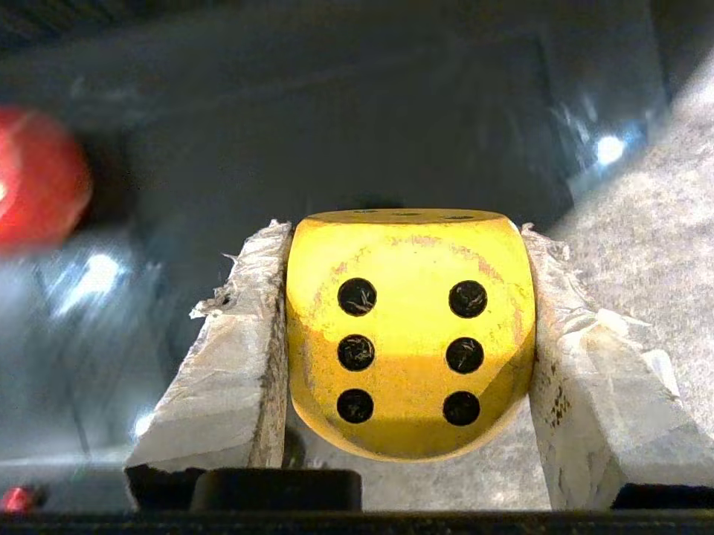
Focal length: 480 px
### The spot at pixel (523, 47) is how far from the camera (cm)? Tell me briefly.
Around 23.9 centimeters.

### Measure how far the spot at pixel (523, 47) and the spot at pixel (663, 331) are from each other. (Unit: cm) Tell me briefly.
About 58.9 centimeters, straight-line.

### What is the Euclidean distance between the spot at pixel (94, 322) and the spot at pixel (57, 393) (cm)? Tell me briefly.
Approximately 4.3 centimeters.

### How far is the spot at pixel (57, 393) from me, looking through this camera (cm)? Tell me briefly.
I'd estimate 24.8 centimeters.

